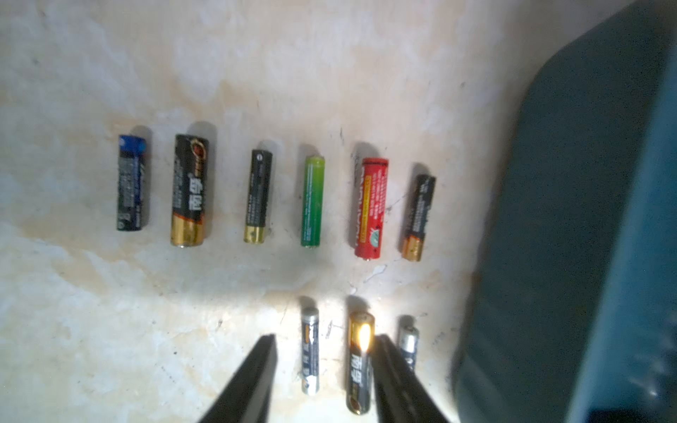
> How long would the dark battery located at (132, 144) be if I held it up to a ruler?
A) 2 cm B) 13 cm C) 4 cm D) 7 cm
C
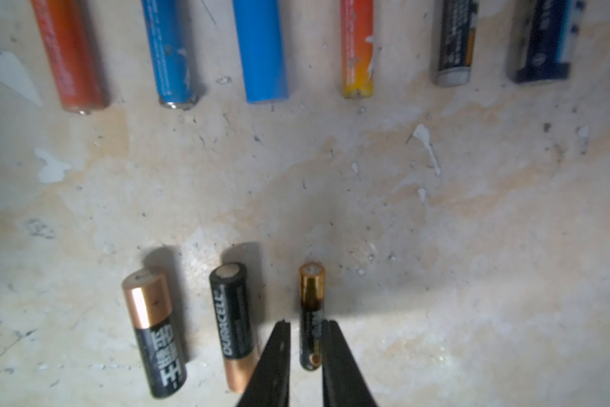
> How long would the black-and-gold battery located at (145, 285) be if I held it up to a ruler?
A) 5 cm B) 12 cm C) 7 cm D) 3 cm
A
